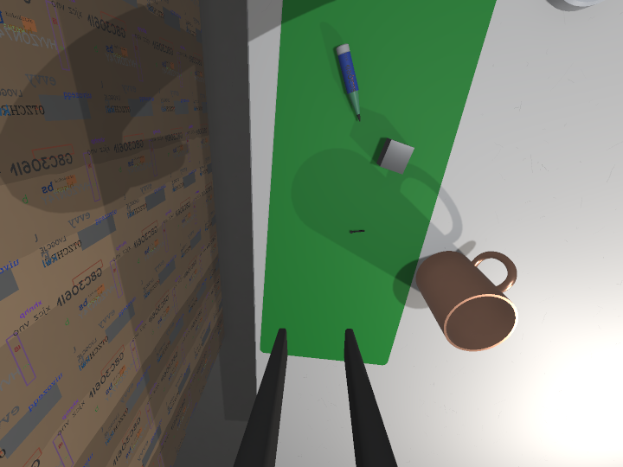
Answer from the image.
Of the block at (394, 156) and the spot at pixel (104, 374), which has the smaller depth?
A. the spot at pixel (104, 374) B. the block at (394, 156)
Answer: B.
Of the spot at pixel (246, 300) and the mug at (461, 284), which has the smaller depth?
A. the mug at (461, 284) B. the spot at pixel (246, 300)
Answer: A.
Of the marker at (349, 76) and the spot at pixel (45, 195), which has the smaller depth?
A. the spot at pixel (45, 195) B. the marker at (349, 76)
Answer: B.
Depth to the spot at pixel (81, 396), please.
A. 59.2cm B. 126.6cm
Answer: A.
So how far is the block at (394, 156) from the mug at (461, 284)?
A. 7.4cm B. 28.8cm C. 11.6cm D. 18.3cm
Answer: D.
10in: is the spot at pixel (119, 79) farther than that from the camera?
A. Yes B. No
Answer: A.
